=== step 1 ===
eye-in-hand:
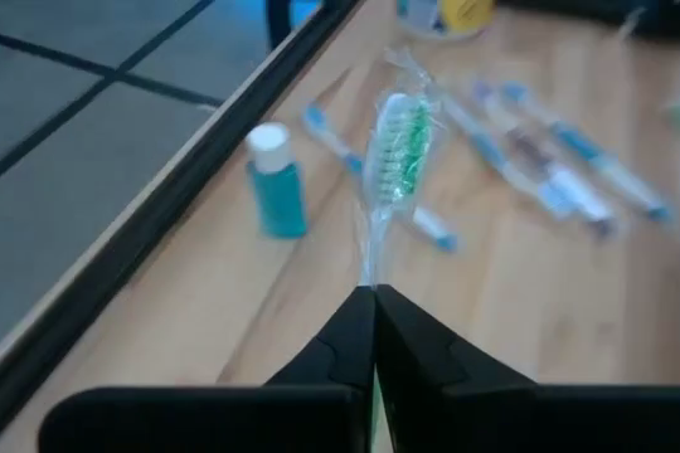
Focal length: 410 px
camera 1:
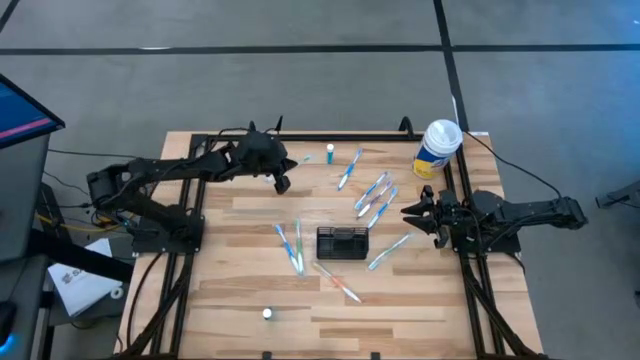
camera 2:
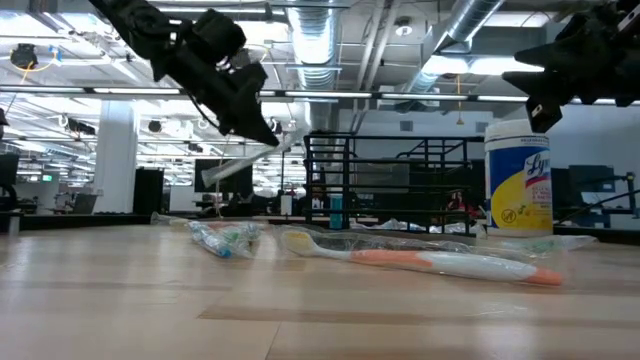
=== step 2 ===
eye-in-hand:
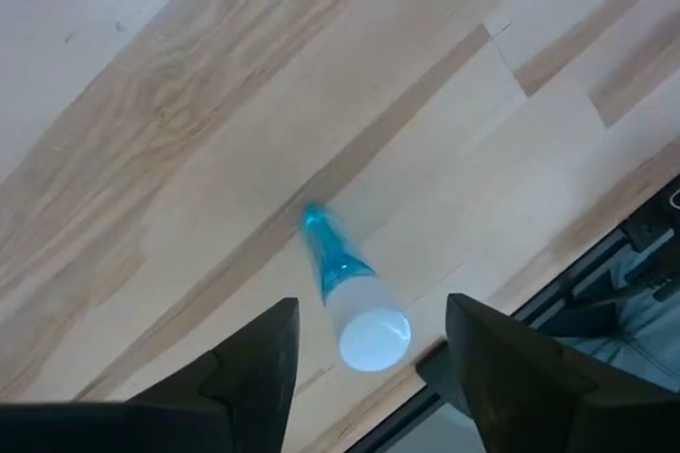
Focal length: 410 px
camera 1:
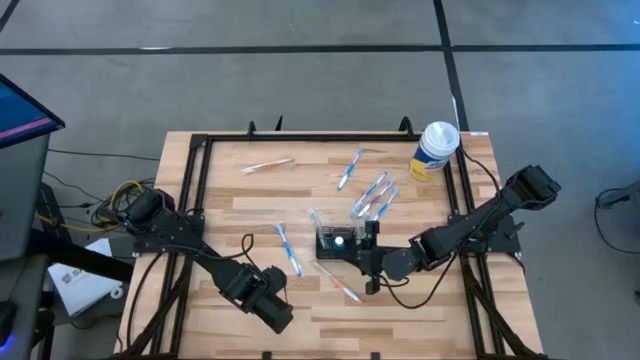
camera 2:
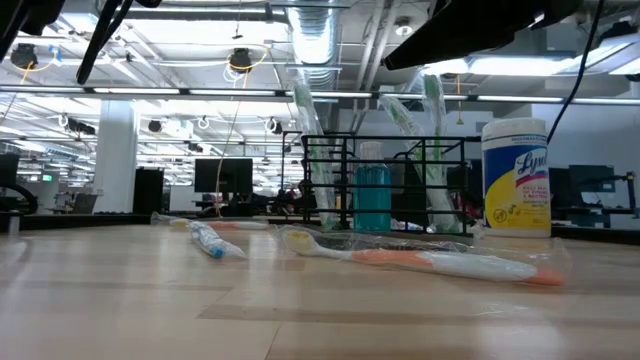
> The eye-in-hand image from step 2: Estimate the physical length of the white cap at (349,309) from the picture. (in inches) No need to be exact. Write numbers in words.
one inch
